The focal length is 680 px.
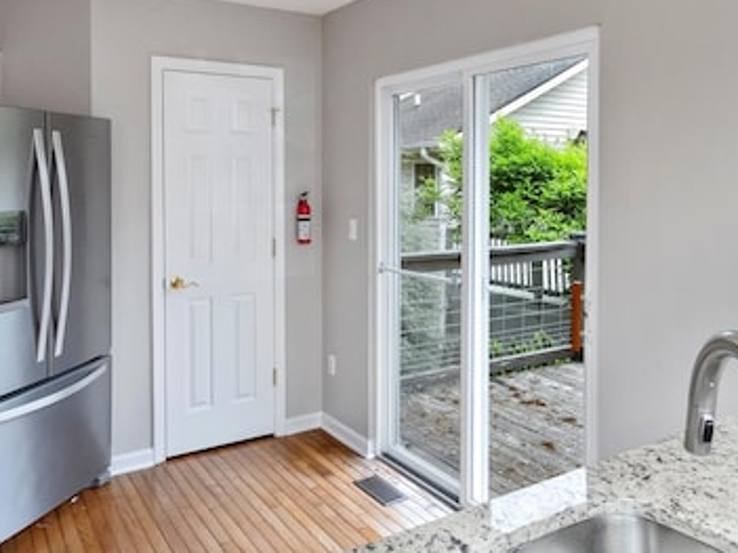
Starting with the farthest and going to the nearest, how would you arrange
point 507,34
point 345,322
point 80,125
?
point 345,322 → point 80,125 → point 507,34

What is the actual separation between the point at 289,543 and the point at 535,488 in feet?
6.36

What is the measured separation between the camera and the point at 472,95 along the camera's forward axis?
2.88m

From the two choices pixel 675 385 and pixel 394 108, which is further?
pixel 394 108

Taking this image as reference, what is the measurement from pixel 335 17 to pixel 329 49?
184mm

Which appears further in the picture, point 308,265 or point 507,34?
point 308,265

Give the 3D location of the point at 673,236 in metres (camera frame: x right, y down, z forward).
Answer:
(0.93, -0.12, 2.01)

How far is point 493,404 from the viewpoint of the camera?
3045 mm

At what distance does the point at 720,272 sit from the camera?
1.89 meters

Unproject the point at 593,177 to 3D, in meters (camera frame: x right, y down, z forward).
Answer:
(0.78, -0.34, 2.27)

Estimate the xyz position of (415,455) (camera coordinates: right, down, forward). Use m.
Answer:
(0.25, 0.92, 3.57)

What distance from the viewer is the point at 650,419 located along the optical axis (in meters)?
2.14

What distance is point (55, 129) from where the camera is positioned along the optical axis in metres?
2.96

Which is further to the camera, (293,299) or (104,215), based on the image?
(293,299)

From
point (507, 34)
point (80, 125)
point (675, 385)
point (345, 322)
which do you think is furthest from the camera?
point (345, 322)

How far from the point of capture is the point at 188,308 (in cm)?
370

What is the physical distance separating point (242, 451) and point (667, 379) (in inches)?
98.4

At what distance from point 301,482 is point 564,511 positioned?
2510mm

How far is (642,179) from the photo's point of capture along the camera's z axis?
2.10 m

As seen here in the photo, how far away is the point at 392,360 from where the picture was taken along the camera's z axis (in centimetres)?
366

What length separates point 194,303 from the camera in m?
3.71

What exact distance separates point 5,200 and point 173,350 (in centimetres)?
123

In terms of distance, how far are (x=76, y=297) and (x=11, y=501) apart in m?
0.87
